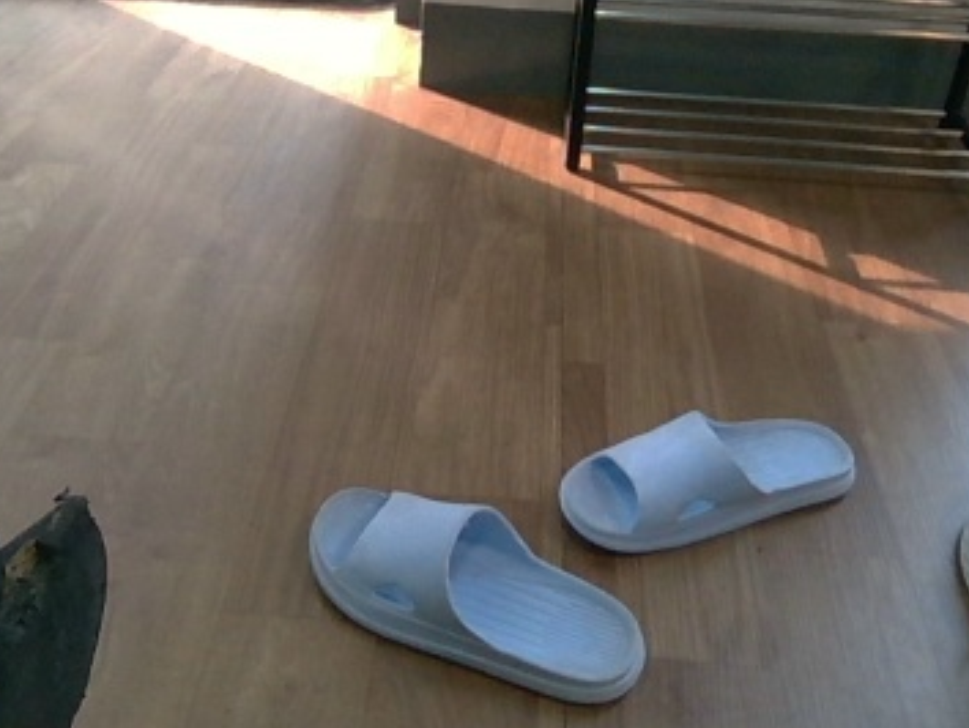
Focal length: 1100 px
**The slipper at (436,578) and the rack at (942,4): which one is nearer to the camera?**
slipper

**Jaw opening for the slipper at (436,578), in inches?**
4.1

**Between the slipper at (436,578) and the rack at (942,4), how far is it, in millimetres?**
1095

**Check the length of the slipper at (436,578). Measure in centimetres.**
24.3

